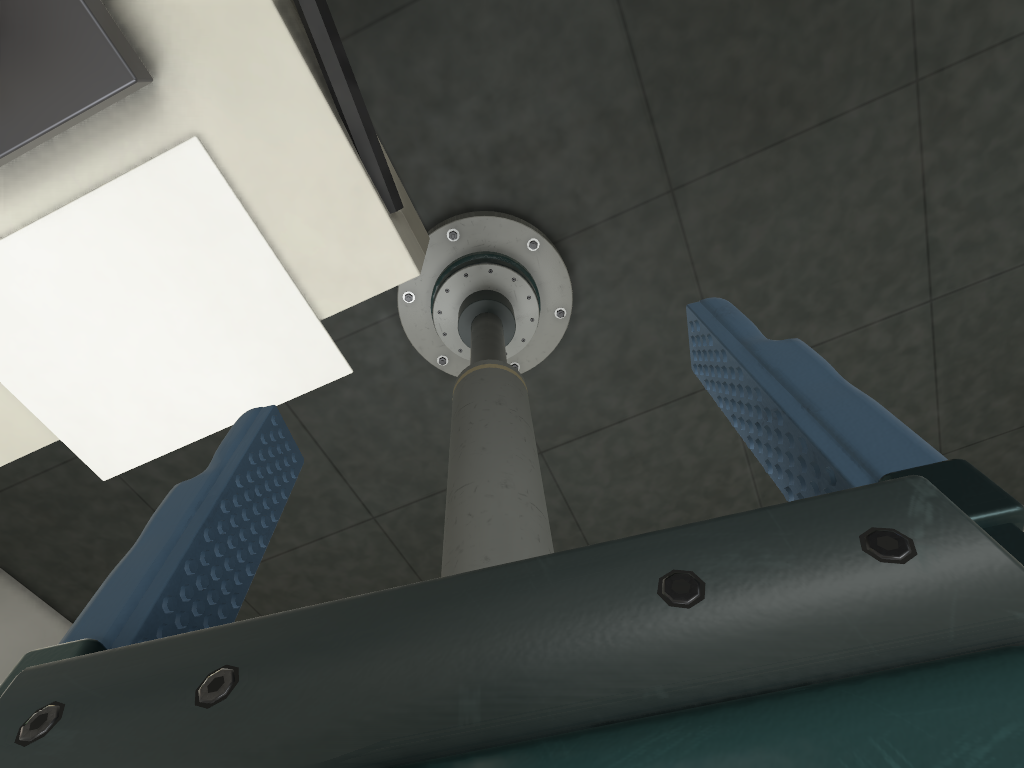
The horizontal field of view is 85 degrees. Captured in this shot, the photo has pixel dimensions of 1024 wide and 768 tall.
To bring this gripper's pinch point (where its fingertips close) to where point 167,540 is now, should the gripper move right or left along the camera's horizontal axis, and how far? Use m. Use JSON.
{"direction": "left", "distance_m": 0.058}

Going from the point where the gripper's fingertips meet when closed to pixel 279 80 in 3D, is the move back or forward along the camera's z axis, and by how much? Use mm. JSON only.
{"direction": "forward", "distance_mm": 215}

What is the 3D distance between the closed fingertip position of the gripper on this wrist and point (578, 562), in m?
0.093

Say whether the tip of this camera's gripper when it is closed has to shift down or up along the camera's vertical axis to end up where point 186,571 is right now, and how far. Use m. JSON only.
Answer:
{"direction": "down", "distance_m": 0.034}

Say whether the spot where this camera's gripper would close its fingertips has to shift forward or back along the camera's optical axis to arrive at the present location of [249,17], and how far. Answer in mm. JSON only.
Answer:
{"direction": "forward", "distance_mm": 197}

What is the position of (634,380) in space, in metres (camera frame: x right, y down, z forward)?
(0.302, -0.009, 1.385)

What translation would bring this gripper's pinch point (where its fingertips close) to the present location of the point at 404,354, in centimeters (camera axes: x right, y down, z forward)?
(-24.4, -7.0, 116.2)

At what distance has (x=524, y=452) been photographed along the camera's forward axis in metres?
0.669

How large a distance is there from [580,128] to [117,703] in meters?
1.183

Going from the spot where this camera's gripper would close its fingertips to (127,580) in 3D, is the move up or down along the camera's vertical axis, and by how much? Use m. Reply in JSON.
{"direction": "down", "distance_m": 0.034}

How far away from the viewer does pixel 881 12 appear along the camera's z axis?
40.77 inches

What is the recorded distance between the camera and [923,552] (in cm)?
5.4

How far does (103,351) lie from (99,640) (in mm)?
449

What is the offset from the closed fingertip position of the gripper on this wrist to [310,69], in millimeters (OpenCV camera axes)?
(-124, -206, 215)

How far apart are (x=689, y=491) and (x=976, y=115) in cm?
104.6

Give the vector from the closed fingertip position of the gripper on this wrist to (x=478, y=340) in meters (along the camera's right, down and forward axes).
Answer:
(-0.052, -0.078, 0.840)

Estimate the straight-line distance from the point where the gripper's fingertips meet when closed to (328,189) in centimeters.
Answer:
31.1

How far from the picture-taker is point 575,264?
1.233 meters

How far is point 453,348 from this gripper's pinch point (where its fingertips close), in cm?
105.0

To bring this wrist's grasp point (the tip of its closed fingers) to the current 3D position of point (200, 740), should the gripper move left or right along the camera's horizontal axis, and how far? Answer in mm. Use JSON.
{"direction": "left", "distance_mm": 23}
